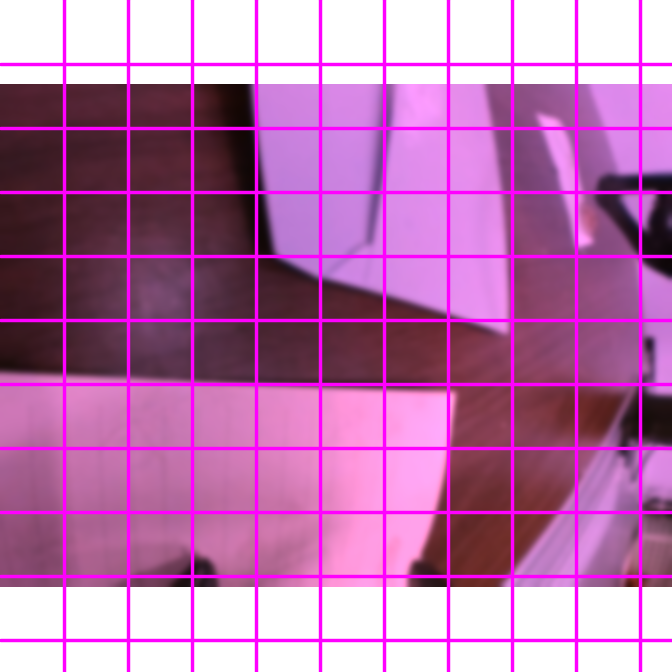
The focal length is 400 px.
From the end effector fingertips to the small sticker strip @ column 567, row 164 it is 36.3 centimetres.
